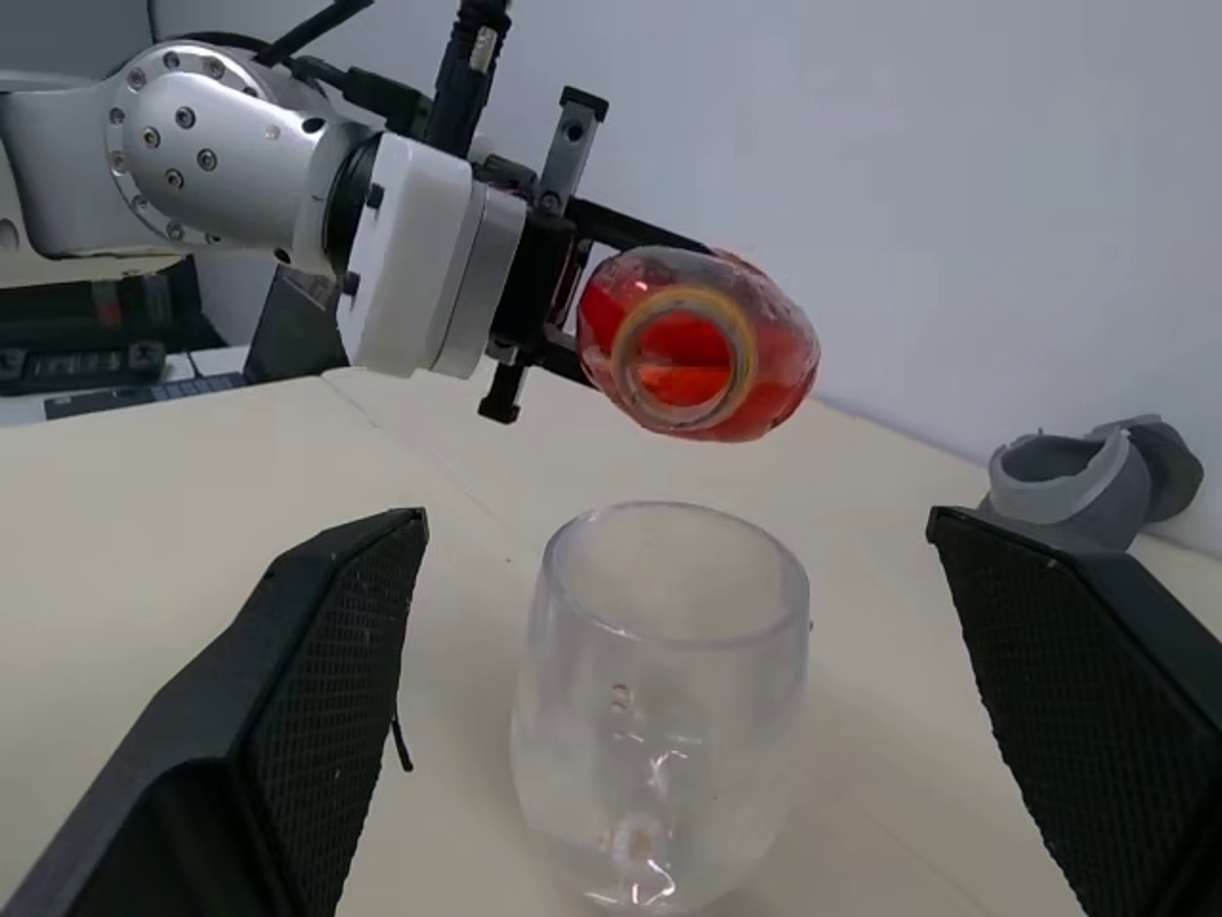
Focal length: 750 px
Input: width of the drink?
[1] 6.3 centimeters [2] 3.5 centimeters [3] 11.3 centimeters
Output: 1
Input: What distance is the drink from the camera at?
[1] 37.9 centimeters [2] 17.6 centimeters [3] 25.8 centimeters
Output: 2
